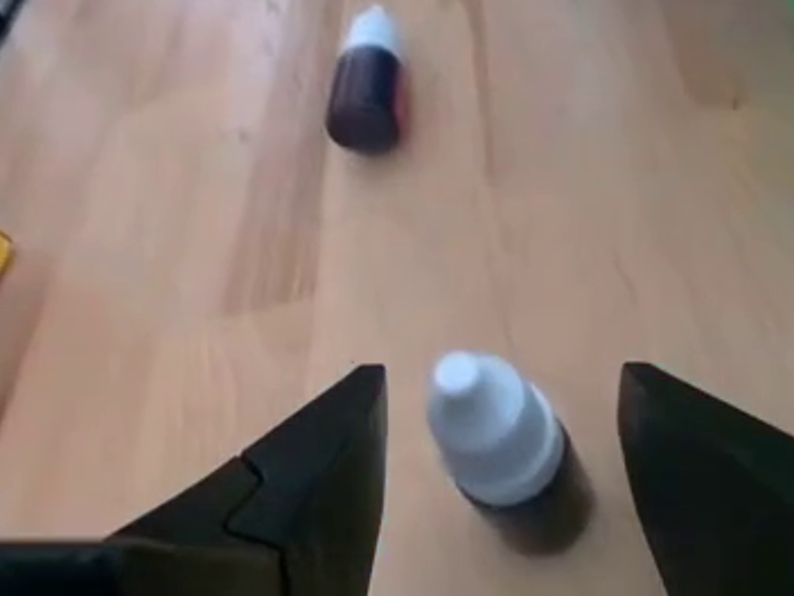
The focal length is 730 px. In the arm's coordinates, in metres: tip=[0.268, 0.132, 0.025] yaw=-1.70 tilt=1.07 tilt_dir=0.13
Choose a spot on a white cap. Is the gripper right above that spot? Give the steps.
White cap: pixel (499, 450)
Spot straight below the gripper: (500, 396)
Gap right in the image ≈ 0.001 m
Gap up in the image ≈ -0.011 m
Image right, in the arm's axes = (cos(yaw), sin(yaw)) = (cos(-1.70), sin(-1.70)) = (-0.129, -0.992)
Image up, in the arm's axes = (-sin(yaw), cos(yaw)) = (0.992, -0.129)
Move = gap right × image right + gap up × image up = 0.001 × (-0.129, -0.992) + (-0.011) × (0.992, -0.129) = (-0.011, 0.000) m
Goal = tip + move = (0.268, 0.132) + (-0.011, 0.000) = (0.257, 0.132) m
Length of the move = √((-0.011)² + 0.000²) = 0.011 m
Lined up (within 0.02 m)? 0.011 < 0.02, so yes
